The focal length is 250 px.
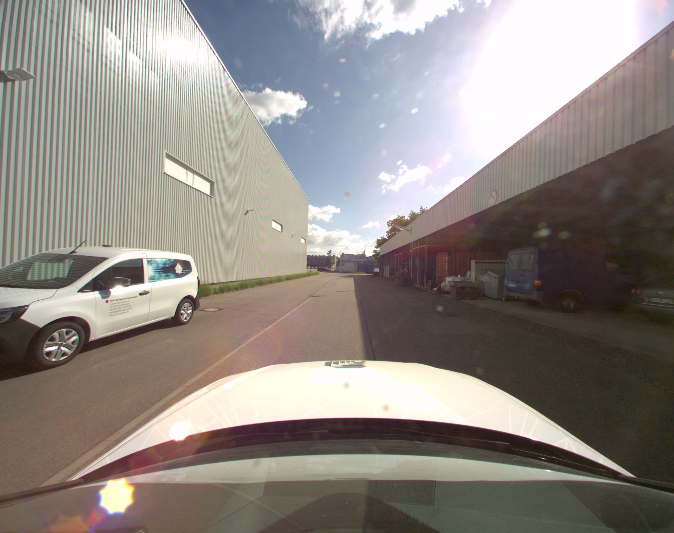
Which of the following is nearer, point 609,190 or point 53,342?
point 53,342

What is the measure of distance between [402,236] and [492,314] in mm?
19207

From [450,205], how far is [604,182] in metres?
5.99

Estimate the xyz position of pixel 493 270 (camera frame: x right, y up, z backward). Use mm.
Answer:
(7673, -244, -12718)

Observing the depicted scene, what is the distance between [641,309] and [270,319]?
10.1 meters

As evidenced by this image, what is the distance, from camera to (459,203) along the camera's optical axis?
1265cm

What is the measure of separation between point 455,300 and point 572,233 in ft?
52.3

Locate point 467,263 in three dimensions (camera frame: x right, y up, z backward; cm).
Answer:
(803, 10, -1617)

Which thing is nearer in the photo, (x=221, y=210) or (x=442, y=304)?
(x=442, y=304)

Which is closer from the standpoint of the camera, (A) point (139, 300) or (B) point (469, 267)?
(A) point (139, 300)

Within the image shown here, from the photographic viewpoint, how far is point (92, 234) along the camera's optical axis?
28.5ft

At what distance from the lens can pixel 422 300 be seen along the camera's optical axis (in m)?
12.2

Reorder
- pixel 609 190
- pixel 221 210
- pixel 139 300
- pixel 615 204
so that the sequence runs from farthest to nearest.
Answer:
1. pixel 221 210
2. pixel 615 204
3. pixel 609 190
4. pixel 139 300

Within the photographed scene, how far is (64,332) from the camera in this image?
3.72m

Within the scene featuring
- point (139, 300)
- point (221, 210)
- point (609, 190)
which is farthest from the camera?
point (221, 210)

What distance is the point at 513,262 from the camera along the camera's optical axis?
1048cm

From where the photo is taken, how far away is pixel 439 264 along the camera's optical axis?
18.0 meters

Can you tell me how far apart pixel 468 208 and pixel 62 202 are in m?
15.0

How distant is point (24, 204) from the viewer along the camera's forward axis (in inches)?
270

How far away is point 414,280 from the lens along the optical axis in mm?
22409

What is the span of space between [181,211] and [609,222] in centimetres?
2552

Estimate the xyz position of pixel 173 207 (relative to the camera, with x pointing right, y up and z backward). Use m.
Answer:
(-8.36, 2.81, -12.53)

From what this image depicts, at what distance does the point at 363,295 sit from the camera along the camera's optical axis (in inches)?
559
